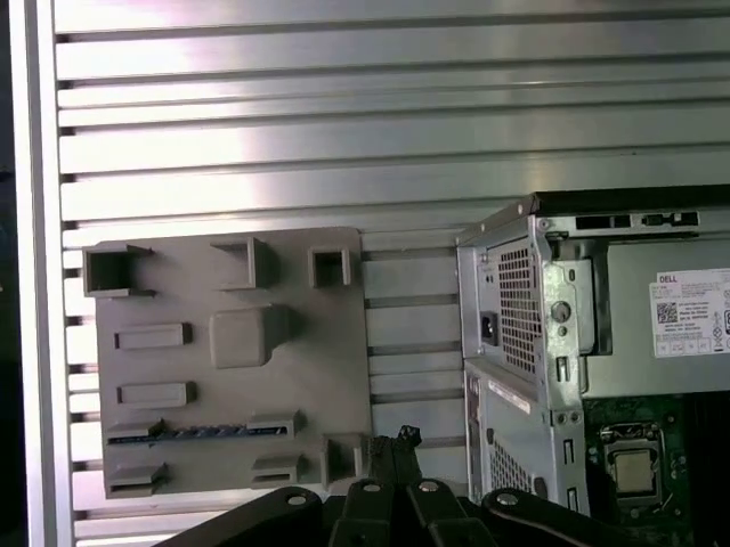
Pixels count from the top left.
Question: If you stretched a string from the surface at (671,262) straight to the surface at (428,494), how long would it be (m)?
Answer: That's roughly 0.188 m.

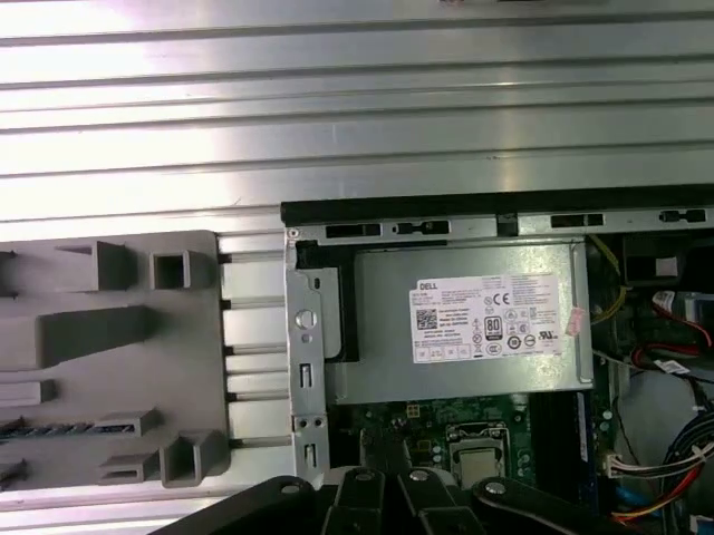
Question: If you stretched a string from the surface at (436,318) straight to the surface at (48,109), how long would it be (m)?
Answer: That's roughly 0.385 m.

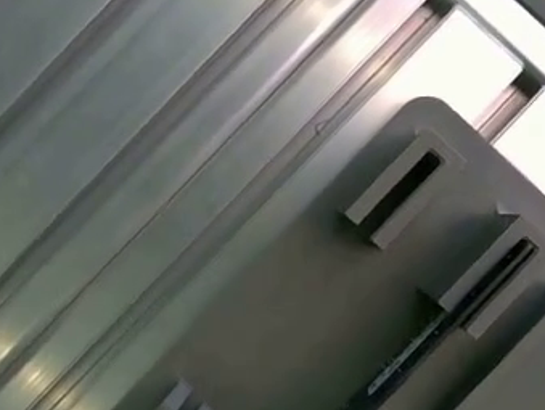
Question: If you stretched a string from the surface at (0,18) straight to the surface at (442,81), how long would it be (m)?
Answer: That's roughly 0.150 m.

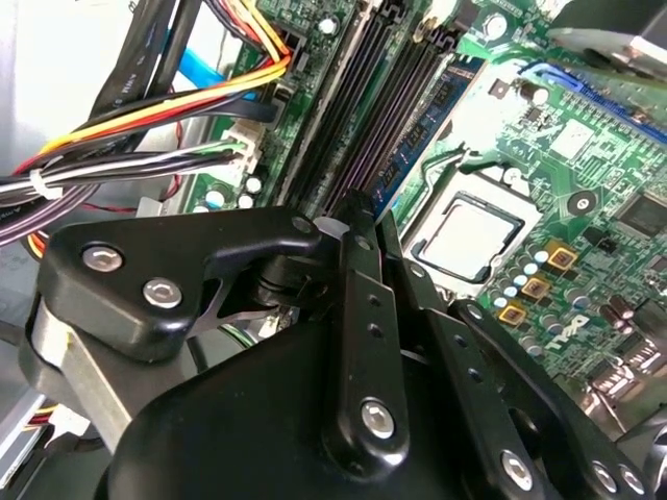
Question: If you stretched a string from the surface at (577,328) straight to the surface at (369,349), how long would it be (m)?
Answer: That's roughly 0.186 m.

